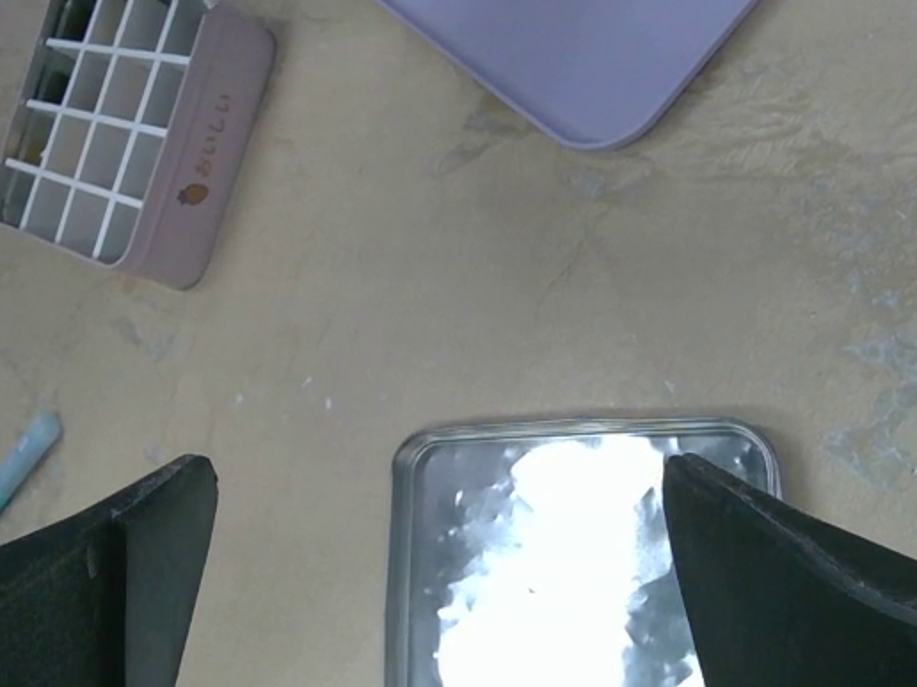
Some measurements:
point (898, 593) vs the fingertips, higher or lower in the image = Lower.
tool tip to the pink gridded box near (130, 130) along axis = 34.9 cm.
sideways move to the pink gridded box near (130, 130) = Left 19.7 cm.
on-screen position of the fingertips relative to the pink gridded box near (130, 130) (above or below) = Below.
